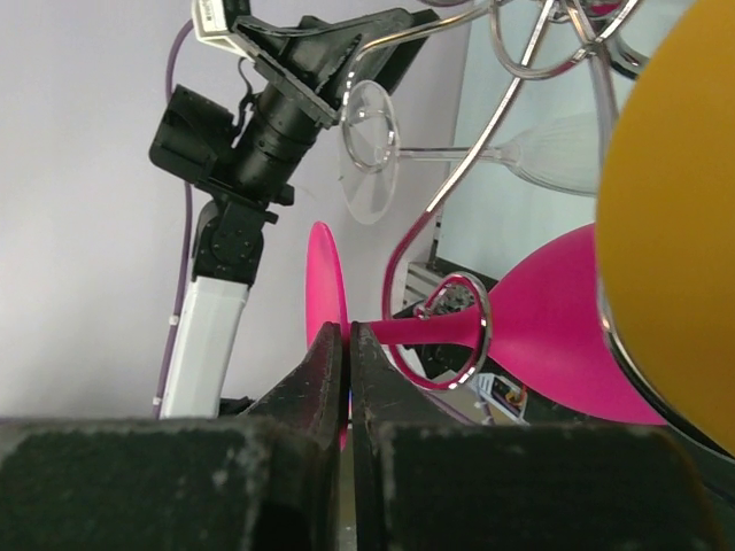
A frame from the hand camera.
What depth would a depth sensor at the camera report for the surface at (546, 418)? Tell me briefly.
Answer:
Depth: 22.4 inches.
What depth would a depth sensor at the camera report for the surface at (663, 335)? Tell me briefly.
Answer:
Depth: 2.9 inches.
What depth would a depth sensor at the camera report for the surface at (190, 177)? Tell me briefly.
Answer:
Depth: 16.4 inches.
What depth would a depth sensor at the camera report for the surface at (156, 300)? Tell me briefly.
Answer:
Depth: 30.3 inches.
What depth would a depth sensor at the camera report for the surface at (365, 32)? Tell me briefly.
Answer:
Depth: 13.2 inches.
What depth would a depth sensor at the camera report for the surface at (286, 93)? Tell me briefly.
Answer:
Depth: 14.5 inches.
